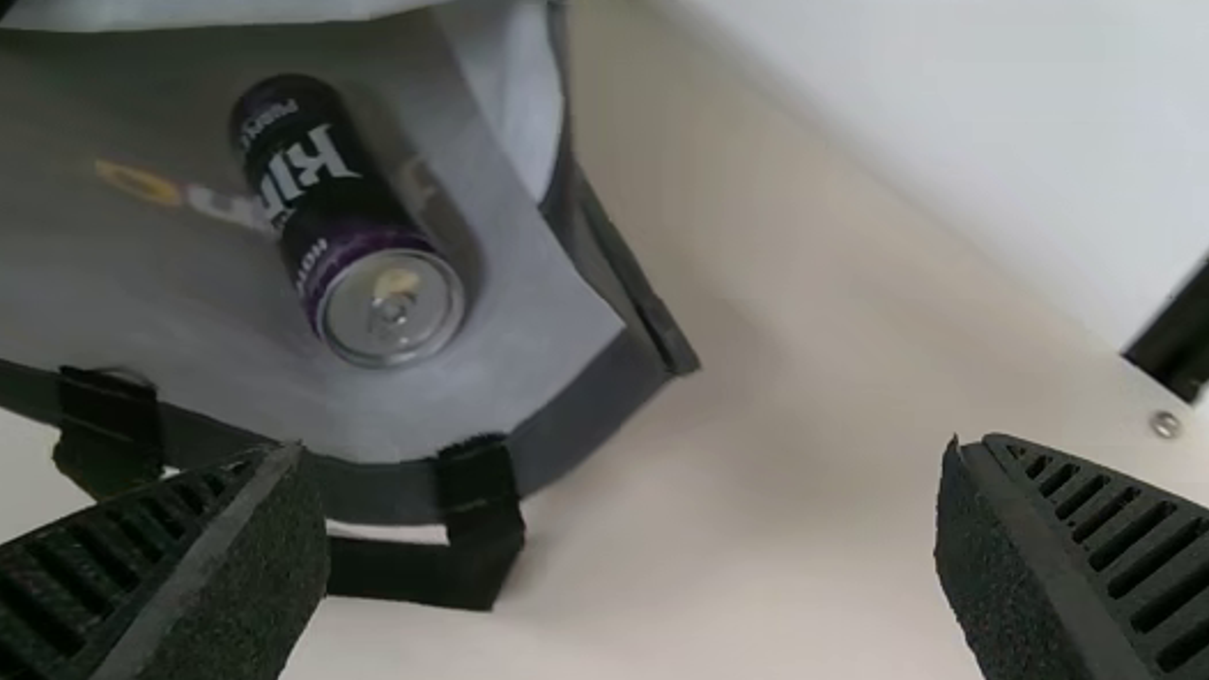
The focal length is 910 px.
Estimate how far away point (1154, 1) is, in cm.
32.1
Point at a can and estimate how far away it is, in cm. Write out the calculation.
Position in the image: (339, 228)
Edges: (283, 259), (389, 190)
Apparent span = sqrt((389 - 283)^2 + (259 - 190)^2) = 126 px
Actual span ≈ 4.6 cm
Depth = focal length * actual span / apparent span = 910 * 4.6 / 126 = 33.2 cm
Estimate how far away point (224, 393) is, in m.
0.30
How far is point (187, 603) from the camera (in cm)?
8.2
